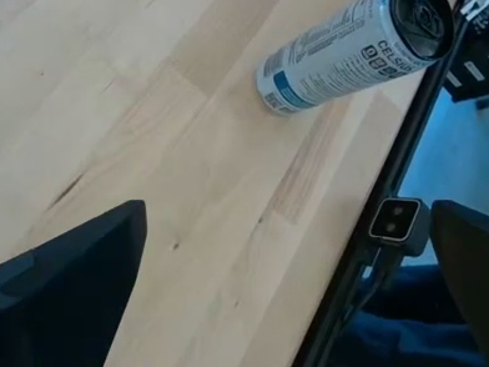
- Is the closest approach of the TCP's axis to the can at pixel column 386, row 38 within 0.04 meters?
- no
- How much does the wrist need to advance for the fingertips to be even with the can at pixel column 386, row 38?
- 14.1 centimeters ahead.
